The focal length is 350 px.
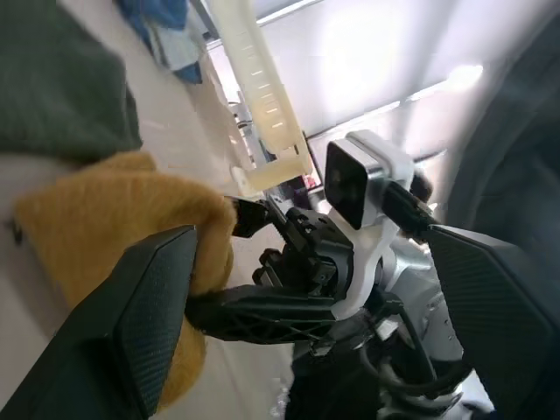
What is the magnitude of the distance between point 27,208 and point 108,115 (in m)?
0.096

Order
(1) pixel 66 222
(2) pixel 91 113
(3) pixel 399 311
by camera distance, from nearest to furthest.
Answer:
(1) pixel 66 222
(2) pixel 91 113
(3) pixel 399 311

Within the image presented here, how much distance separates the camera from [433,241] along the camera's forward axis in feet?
0.317

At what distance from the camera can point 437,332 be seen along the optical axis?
250mm

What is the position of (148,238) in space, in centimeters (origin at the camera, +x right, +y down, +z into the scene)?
(-3.3, 0.6, 8.6)

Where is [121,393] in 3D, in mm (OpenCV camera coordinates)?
(-29, 32, 62)

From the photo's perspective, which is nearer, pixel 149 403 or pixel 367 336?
pixel 149 403

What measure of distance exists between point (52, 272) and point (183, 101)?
33.2 centimetres

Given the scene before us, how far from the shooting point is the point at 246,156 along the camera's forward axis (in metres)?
0.644

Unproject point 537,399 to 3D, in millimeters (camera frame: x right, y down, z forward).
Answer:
(45, 32, 60)

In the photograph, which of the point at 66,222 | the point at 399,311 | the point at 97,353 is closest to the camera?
the point at 97,353

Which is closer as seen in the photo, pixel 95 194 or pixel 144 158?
pixel 95 194

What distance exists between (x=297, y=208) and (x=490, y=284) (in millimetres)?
148

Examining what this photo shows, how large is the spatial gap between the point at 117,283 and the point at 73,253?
58 mm

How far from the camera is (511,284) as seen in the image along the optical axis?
0.065 m

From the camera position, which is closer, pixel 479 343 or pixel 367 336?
pixel 479 343

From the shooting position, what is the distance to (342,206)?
19.7 centimetres

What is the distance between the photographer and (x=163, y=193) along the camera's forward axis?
12.1 centimetres

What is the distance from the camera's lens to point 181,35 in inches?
14.66

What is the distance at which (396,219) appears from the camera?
170 millimetres

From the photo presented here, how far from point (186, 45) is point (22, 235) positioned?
1.106ft

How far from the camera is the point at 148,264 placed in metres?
0.071

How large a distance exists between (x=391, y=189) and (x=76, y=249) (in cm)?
13.8
